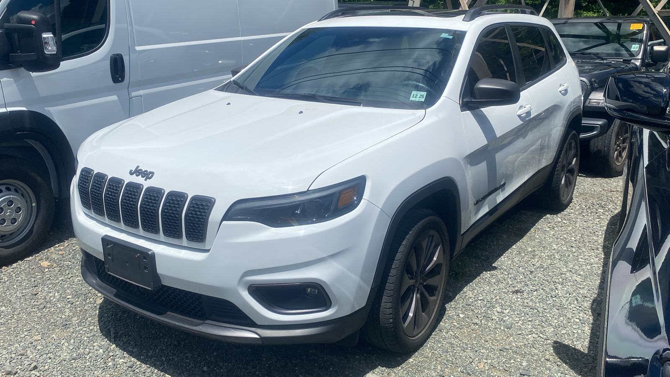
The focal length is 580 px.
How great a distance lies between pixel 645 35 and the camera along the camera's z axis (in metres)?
7.47

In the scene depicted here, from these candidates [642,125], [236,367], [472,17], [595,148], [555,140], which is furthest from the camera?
[595,148]

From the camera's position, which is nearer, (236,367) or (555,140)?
(236,367)

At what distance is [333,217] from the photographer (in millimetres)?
2377

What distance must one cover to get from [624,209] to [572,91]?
2.05m

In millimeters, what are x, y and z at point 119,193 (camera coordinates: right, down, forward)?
(-991, 24, 2652)

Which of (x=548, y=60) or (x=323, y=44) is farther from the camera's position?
(x=548, y=60)

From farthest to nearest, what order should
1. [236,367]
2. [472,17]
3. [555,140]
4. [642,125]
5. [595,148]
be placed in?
1. [595,148]
2. [555,140]
3. [472,17]
4. [236,367]
5. [642,125]

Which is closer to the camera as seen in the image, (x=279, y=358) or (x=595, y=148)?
(x=279, y=358)

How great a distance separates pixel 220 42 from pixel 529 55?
2.62 metres

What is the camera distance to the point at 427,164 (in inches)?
111

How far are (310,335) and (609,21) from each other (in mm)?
7033

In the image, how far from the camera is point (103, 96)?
14.3 ft

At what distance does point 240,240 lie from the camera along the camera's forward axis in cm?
235

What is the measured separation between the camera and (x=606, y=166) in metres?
6.17

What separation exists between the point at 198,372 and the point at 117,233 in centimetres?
80

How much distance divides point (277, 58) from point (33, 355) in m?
2.36

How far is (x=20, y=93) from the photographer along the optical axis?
3.87 metres

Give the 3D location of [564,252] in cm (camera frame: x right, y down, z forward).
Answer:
(171, 48, 431)

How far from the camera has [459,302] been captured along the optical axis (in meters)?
3.56

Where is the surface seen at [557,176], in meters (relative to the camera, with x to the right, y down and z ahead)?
(1.83, -0.10, 4.73)

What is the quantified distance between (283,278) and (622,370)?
1.26 metres

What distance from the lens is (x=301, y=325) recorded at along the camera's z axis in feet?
7.96
